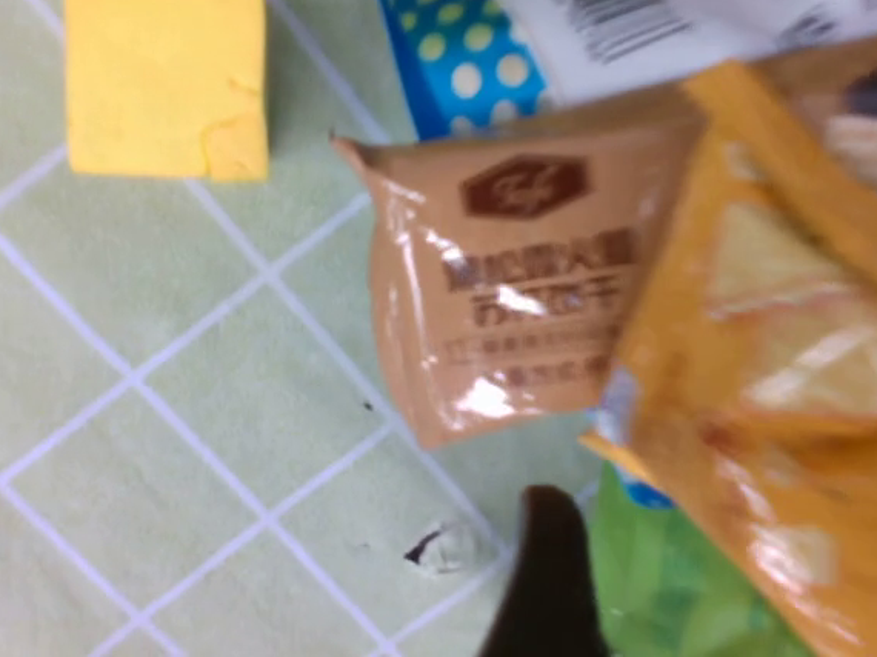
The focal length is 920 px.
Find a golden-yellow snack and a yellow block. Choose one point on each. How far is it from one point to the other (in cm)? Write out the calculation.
Golden-yellow snack: pixel (773, 365), depth ≈ 12.5 cm
Yellow block: pixel (165, 74), depth ≈ 16.9 cm
Gap in the image plane ≈ 10.6 cm
Depth gap = 16.9 − 12.5 = 4.4 cm
Total distance = √(gap in the image plane² + depth gap²) = √(10.6² + 4.4²) = 11.5 cm
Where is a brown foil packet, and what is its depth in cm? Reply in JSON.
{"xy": [511, 290], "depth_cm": 15.5}
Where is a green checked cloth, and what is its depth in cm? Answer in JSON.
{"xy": [120, 413], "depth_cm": 21.6}
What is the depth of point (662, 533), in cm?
20.2
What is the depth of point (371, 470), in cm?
22.9
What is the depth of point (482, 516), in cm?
23.6
